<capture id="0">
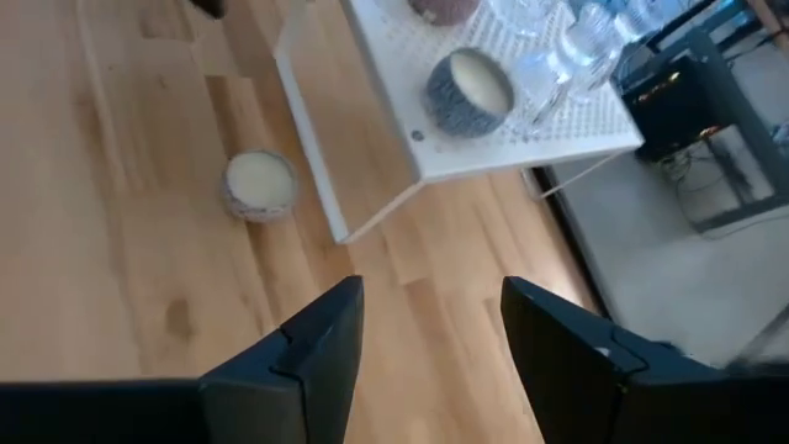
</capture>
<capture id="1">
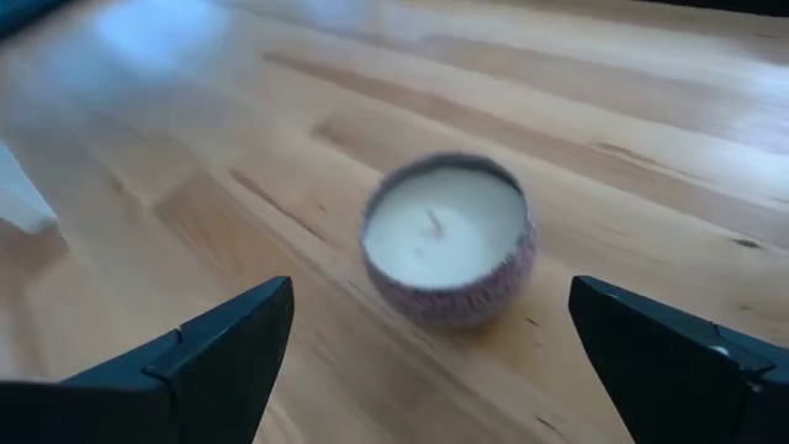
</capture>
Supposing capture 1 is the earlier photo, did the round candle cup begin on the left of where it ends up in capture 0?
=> no
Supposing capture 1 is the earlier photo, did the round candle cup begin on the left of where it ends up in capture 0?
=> no
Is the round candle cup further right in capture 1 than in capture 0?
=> yes
